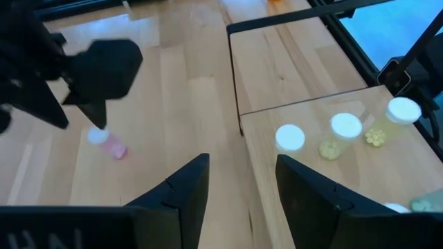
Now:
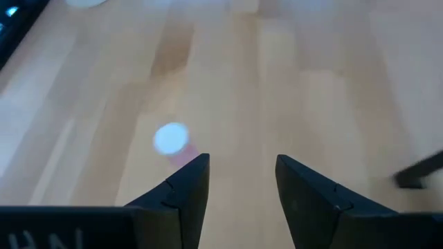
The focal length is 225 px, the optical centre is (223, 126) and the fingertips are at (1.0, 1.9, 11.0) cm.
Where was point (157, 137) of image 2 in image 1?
[90, 132]
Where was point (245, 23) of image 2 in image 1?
[152, 54]
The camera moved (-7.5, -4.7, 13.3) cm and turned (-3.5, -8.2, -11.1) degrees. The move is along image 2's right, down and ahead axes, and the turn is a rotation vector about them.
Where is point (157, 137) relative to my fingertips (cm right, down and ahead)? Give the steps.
In image 1: (90, 132)
Lens distortion: small
Without the rotation = (90, 132) rotated by (3.5, 8.2, 11.1) degrees = (132, 97)
Shift in y = 97 − 137 = -40 px
Pixels from centre = 97 − 126 = -29 px
Depth = (focal length × move down − pixels from centre × move ahead) / shift = (225 × (-4.7) − (-29) × 13.3) / (-40) = (-1057.5 − (-385.7)) / (-40) = -671.8 / (-40) = 16.8 cm
Right of the camera = (x − centre x) × depth / focal length = (157 − 223) × 16.8 / 225 = -4.9 cm
Down from the camera = (y − centre y) × depth / focal length = (137 − 126) × 16.8 / 225 = 0.8 cm
Offset = (right, down, depth) − fingertips = (-4.9, 0.8, 16.8) − (1.0, 1.9, 11.0) = (-5.9, -1.1, 5.8) cm
Between the fingers? no
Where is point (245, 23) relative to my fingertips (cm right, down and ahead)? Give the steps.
In image 1: (152, 54)
Lens distortion: small
Without the rotation = (152, 54) rotated by (3.5, 8.2, 11.1) degrees = (201, 32)
Shift in x = 201 − 245 = -44 px
Pixels from centre = 201 − 223 = -22 px
Depth = (focal length × move right − pixels from centre × move ahead) / shift = (225 × (-7.5) − (-22) × 13.3) / (-44) = (-1687.5 − (-292.6)) / (-44) = -1394.9 / (-44) = 31.7 cm
Right of the camera = (x − centre x) × depth / focal length = (245 − 223) × 31.7 / 225 = 3.1 cm
Down from the camera = (y − centre y) × depth / focal length = (23 − 126) × 31.7 / 225 = -14.5 cm
Offset = (right, down, depth) − fingertips = (3.1, -14.5, 31.7) − (1.0, 1.9, 11.0) = (2.1, -16.4, 20.7) cm
Between the fingers? no
